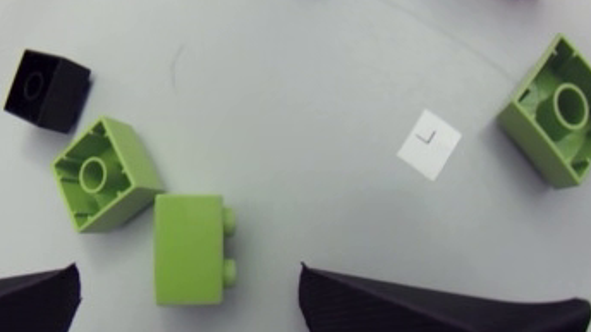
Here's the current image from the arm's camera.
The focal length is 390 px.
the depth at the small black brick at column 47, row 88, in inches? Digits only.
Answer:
5.5
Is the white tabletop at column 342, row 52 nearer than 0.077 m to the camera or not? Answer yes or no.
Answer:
no
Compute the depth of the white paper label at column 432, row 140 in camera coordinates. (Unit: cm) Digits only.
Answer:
12.2
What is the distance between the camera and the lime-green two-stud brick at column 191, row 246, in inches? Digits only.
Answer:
4.1
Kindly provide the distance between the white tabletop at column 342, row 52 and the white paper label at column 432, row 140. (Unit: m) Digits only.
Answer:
0.042
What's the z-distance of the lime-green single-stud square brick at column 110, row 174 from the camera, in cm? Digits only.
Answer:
12.6
